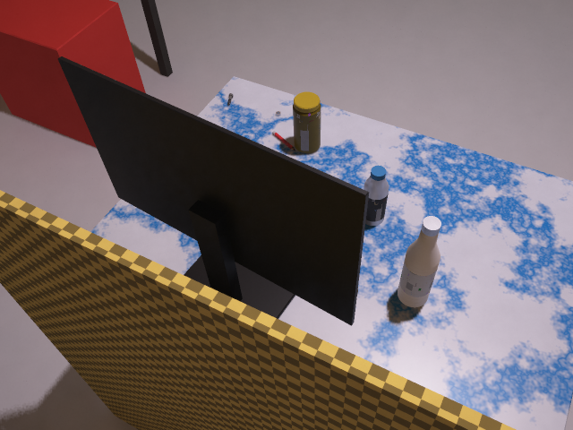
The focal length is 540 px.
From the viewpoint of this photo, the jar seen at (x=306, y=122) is 4.1 ft away.
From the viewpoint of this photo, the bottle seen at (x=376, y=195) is 3.6 ft away.
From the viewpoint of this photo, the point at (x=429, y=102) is 8.1 ft away.
